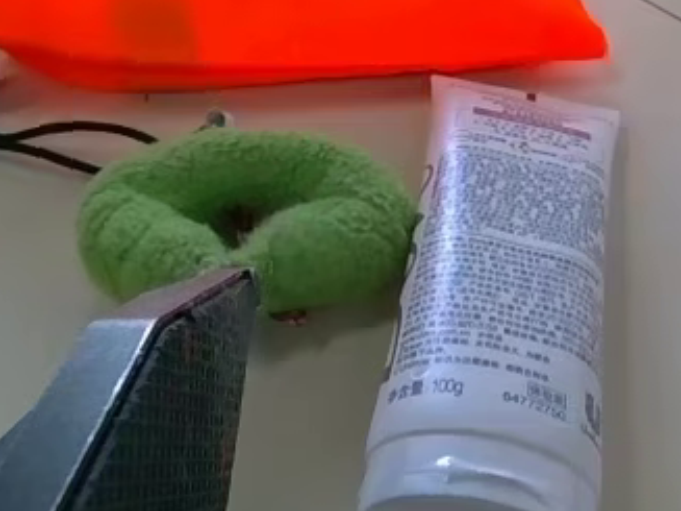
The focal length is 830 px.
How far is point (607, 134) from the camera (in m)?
0.237
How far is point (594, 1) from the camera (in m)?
0.311
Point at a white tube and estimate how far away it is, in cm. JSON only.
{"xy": [484, 447], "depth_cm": 13.2}
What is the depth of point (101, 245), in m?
0.164
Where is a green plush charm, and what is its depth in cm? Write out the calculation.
Pixel: (321, 220)
Endpoints: (84, 204), (409, 236)
Size in pixels = sqrt((409 - 84)^2 + (236 - 204)^2) = 327 px
Real size ≈ 6.8 cm
Depth = focal length * real size / size in pixels = 830 * 6.8 / 327 = 17.3 cm
